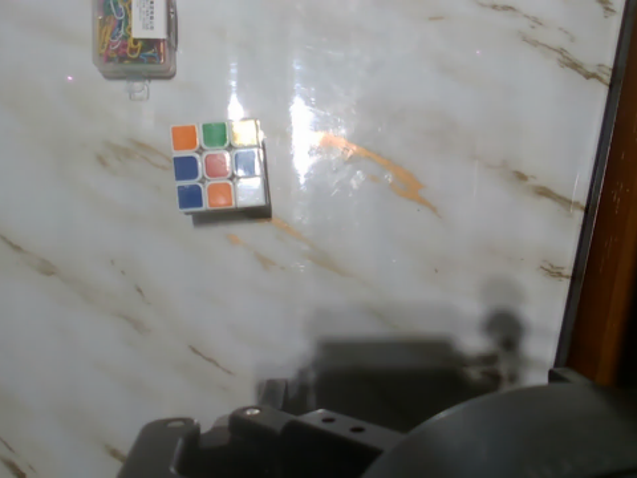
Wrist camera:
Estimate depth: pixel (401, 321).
About 16.9 in.
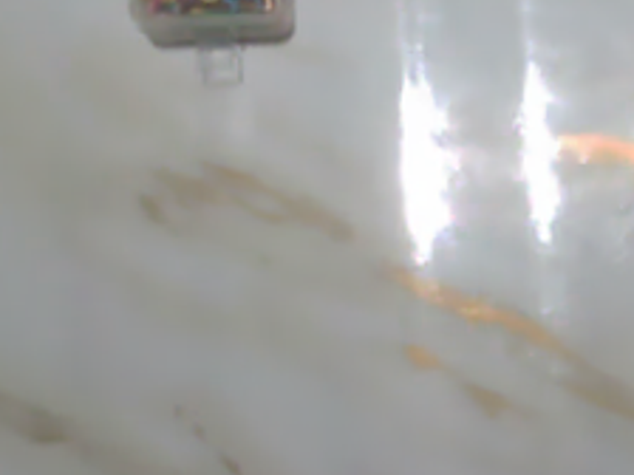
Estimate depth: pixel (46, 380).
About 18.3 in.
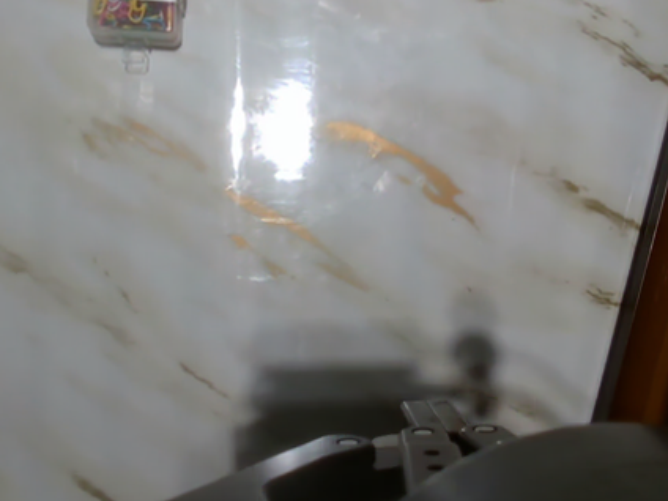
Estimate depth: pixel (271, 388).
About 17.2 in.
